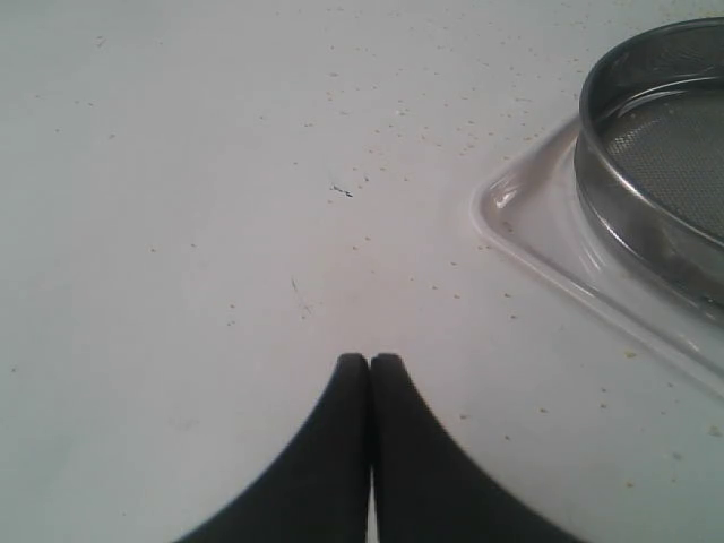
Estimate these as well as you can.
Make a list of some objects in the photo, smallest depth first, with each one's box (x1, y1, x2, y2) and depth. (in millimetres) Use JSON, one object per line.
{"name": "white plastic tray", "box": [471, 119, 724, 397], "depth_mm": 300}
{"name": "round metal sieve", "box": [575, 18, 724, 307], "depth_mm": 317}

